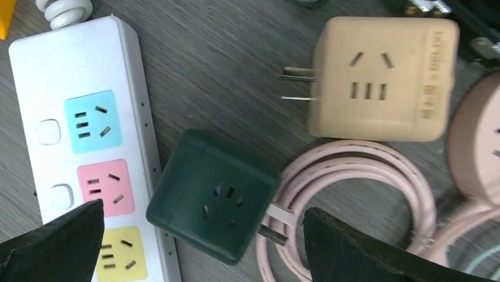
**Question:** For the white power strip to switch to the other side of the gripper, must it move right or left in the camera's view?
**Answer:** right

**Question:** Pushing it away from the image centre, which direction does the white power strip go: right or left?
**Answer:** left

**Question:** If fog creeps into the image from the top edge, which of the dark green cube plug seen at [210, 200] or the white power strip is swallowed first?
**Answer:** the white power strip

**Question:** In this photo, which edge of the dark green cube plug seen at [210, 200] faces toward the tan cube plug seen at [385, 57]: left or right?
**Answer:** right

**Question:** From the camera's angle, does the dark green cube plug seen at [210, 200] head right if it's pushed at the tan cube plug seen at [385, 57]?
**Answer:** yes

